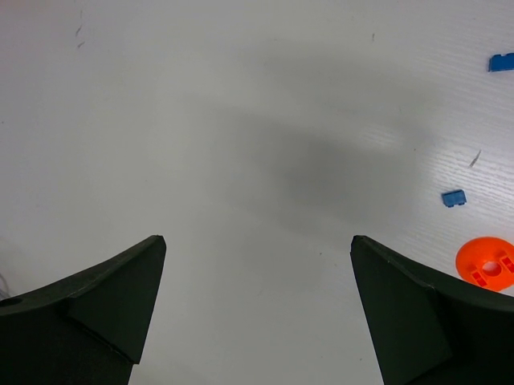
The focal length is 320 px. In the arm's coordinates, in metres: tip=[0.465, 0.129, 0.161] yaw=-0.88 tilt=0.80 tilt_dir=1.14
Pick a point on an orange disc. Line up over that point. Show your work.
Orange disc: at (484, 261)
Going straight down, the gripper lands at: (331, 193)
Offset right in the picture ≈ 0.129 m
Offset up in the picture ≈ -0.051 m
Picture right, in the arm's axes = (cos(yaw), sin(yaw)) = (cos(-0.88), sin(-0.88)) = (0.637, -0.771)
Picture up, in the arm's axes = (-sin(yaw), cos(yaw)) = (0.771, 0.637)
Move = offset right × picture right + offset up × picture up = 0.129 × (0.637, -0.771) + (-0.051) × (0.771, 0.637) = (0.043, -0.132) m
New position = tip + move = (0.465, 0.129) + (0.043, -0.132) = (0.508, -0.003) m
Length of the move = √(0.043² + (-0.132)²) = 0.139 m
Lined up before the move (within 0.02 m)? 0.139 ≥ 0.02, so no
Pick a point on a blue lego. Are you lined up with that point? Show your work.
Blue lego: at (452, 198)
Going straight down, the gripper lands at: (331, 193)
Offset right in the picture ≈ 0.102 m
Offset up in the picture ≈ 0.001 m
Picture right, in the arm's axes = (cos(yaw), sin(yaw)) = (cos(-0.88), sin(-0.88)) = (0.637, -0.771)
Picture up, in the arm's axes = (-sin(yaw), cos(yaw)) = (0.771, 0.637)
Move = offset right × picture right + offset up × picture up = 0.102 × (0.637, -0.771) + 0.001 × (0.771, 0.637) = (0.066, -0.078) m
New position = tip + move = (0.465, 0.129) + (0.066, -0.078) = (0.531, 0.051) m
Length of the move = √(0.066² + (-0.078)²) = 0.102 m
Lined up (within 0.02 m)? 0.102 ≥ 0.02, so no
